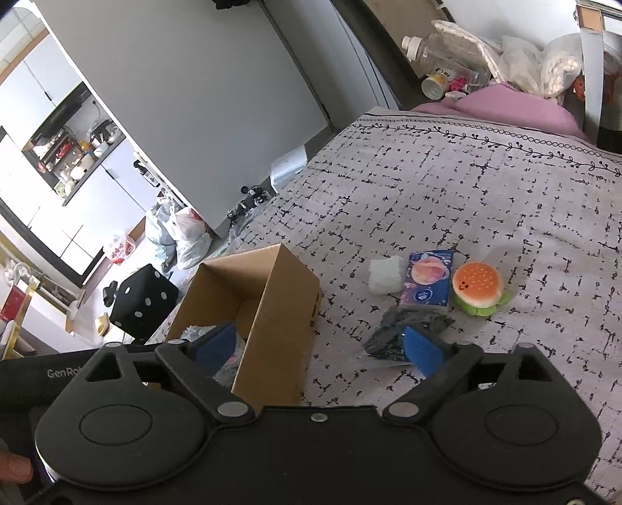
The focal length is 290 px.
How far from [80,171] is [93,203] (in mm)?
306

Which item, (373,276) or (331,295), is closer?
(373,276)

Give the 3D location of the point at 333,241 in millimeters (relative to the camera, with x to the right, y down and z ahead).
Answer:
(20, -21, 417)

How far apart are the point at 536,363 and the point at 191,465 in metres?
0.092

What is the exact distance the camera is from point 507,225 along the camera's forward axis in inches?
11.34

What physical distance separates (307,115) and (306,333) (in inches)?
58.09

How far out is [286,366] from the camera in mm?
271

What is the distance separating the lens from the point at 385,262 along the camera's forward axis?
324 mm

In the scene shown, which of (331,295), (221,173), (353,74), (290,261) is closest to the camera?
(290,261)

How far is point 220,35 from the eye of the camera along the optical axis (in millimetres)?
1027

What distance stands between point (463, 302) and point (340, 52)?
1.273 metres

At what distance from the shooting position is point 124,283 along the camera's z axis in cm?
122.4

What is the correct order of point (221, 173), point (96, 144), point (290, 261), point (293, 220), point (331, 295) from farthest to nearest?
point (96, 144) > point (221, 173) > point (293, 220) > point (331, 295) > point (290, 261)

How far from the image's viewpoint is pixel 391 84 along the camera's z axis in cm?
59.5

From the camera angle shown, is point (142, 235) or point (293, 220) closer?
point (293, 220)

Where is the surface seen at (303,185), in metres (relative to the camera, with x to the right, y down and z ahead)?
(-0.028, -0.130, 0.526)

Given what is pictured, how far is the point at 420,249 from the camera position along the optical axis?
335 millimetres

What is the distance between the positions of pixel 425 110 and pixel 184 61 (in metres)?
1.117

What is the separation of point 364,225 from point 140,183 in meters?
2.340

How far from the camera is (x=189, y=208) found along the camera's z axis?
1368 mm

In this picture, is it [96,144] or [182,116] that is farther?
[96,144]

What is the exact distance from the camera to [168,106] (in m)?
1.052

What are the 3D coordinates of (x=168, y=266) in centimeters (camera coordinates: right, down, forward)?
(-87.6, 6.1, 153.6)
